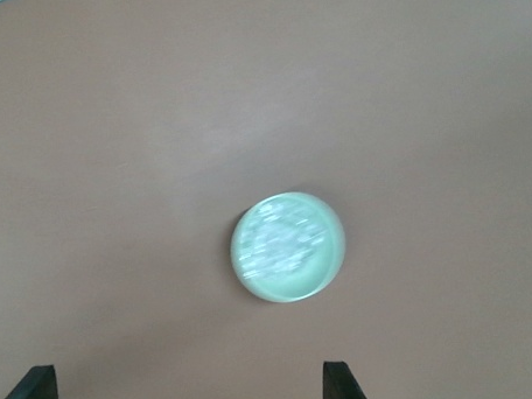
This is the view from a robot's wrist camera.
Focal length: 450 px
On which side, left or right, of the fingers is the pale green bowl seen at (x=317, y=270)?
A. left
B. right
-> B. right
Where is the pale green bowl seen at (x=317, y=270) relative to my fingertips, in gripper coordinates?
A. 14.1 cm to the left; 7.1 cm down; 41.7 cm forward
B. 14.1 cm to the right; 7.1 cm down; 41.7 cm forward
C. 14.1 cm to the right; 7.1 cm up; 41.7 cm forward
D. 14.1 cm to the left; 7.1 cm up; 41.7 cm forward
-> B. 14.1 cm to the right; 7.1 cm down; 41.7 cm forward
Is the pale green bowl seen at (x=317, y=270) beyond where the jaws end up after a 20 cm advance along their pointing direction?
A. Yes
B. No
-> A. Yes
